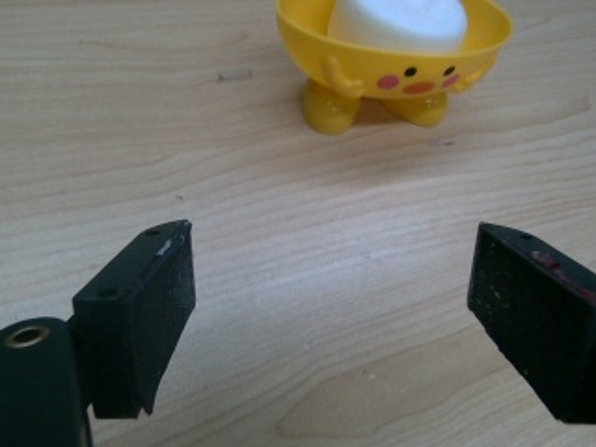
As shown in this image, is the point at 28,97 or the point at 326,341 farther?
the point at 28,97

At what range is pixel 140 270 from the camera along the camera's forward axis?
7.3 cm

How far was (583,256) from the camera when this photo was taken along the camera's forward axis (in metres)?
0.21

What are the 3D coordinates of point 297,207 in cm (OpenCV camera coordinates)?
(-0.1, -0.7, 19.1)

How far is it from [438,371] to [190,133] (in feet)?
0.52

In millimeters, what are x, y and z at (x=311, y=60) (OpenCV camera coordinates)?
(6, -75, 186)

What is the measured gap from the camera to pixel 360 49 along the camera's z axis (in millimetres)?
173

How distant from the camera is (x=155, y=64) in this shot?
22.8cm

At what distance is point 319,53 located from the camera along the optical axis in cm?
18.0

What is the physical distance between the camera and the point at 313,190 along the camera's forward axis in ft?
0.65

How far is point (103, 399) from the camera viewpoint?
0.07 metres

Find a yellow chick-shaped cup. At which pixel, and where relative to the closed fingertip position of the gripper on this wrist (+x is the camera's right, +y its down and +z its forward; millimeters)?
(395, 56), offset (34, -80, 62)

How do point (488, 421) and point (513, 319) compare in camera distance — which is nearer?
point (513, 319)

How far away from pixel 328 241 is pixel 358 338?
0.04 m

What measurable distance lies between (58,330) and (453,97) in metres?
0.26

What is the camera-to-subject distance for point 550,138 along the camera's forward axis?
25.7 centimetres

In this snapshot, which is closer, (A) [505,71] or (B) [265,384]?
(B) [265,384]

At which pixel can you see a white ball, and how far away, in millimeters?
[401,25], 179 millimeters

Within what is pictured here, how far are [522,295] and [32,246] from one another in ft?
0.55
